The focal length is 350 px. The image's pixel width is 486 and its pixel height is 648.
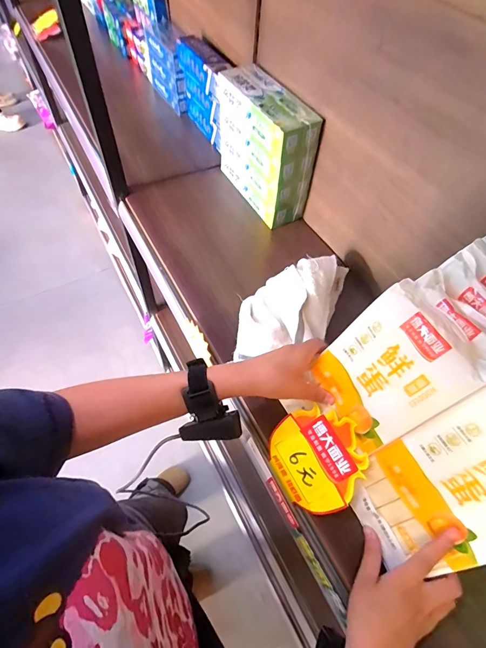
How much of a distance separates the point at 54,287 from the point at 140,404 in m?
1.61

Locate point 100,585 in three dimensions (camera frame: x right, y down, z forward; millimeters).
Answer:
(-88, 162, 215)

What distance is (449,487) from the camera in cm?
34.1

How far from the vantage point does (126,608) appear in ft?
0.75

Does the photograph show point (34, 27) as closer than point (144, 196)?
No

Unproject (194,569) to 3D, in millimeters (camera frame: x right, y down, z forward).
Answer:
(-156, 791, 1118)

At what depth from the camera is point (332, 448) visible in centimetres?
42.2

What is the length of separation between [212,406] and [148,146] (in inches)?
28.66

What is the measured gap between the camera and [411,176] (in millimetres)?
478

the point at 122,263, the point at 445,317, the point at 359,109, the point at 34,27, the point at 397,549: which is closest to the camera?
the point at 445,317

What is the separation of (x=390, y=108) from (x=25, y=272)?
1822 mm

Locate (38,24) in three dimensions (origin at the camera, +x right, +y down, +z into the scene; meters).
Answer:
(-0.650, -0.952, 1.102)

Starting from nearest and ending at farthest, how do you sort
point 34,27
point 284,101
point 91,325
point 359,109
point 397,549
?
1. point 397,549
2. point 359,109
3. point 284,101
4. point 34,27
5. point 91,325

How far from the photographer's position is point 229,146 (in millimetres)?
700

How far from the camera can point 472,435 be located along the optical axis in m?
0.32

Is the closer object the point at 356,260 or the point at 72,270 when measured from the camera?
the point at 356,260

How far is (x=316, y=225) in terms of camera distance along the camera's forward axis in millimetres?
674

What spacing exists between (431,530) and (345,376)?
17.5 centimetres

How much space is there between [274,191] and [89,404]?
0.48m

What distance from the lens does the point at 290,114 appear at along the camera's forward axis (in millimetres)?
553

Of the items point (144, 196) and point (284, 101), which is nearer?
point (284, 101)

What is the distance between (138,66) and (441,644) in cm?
137.7

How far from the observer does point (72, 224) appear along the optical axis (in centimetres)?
186.8
